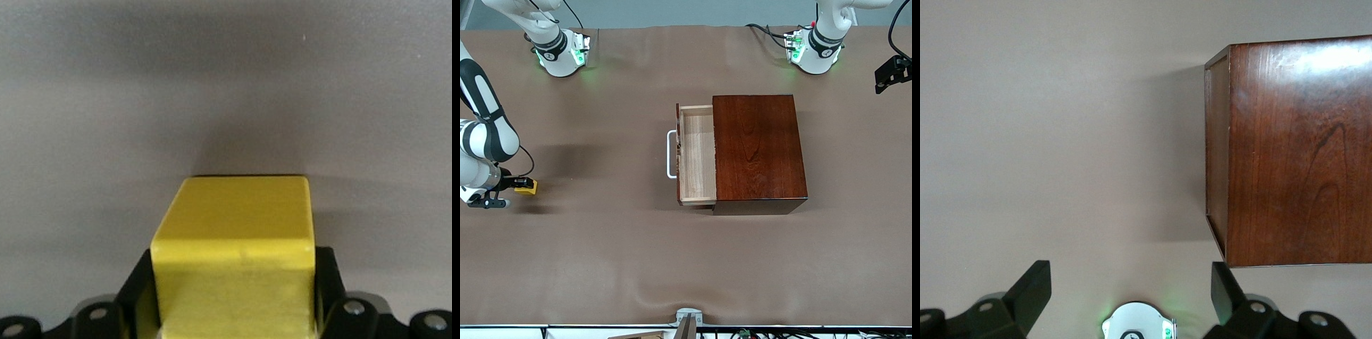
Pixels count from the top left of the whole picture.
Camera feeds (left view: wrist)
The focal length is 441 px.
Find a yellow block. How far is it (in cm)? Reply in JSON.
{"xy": [233, 272], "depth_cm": 12.6}
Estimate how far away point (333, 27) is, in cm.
15.8
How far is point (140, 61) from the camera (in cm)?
16.7
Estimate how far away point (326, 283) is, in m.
0.131
